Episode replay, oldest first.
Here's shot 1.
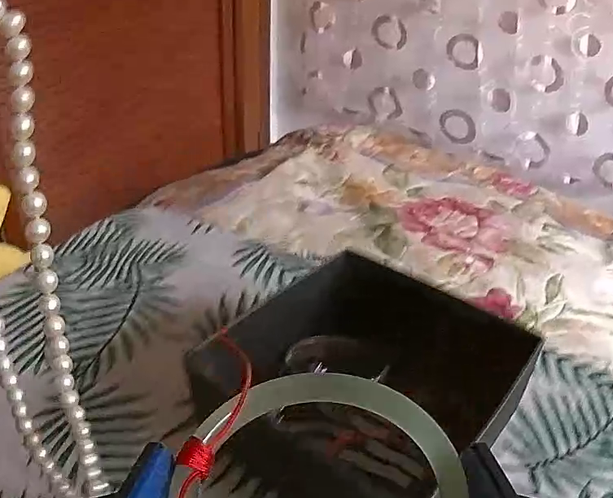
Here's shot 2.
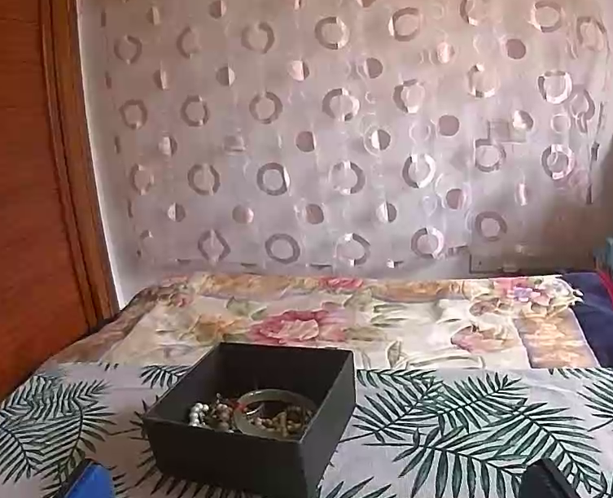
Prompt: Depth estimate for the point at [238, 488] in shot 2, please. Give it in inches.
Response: Its depth is about 12.7 inches.

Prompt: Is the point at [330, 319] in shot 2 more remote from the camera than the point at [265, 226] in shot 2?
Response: no

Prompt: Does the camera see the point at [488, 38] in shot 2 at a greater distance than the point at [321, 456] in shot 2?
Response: yes

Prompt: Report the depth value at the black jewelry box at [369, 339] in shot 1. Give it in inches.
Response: I'd estimate 11.5 inches.

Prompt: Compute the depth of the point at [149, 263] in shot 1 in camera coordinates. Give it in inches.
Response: The point at [149, 263] in shot 1 sits about 15.5 inches away.

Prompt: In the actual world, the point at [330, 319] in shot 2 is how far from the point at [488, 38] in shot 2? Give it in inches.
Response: Somewhere around 56.0 inches.

